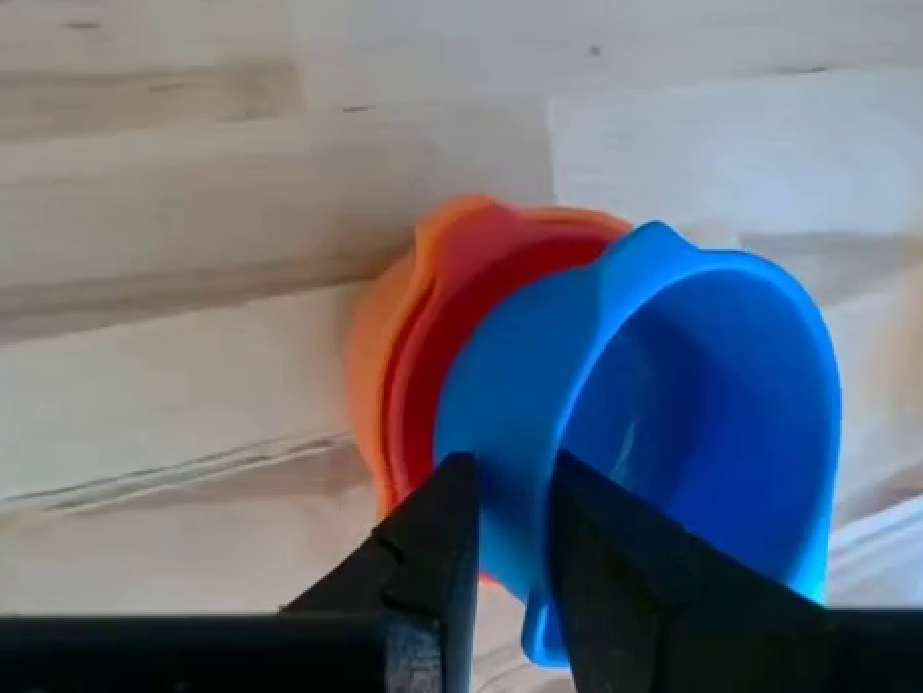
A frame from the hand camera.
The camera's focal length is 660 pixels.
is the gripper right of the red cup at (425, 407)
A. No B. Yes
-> B.
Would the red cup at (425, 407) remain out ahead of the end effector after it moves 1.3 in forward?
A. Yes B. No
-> B.
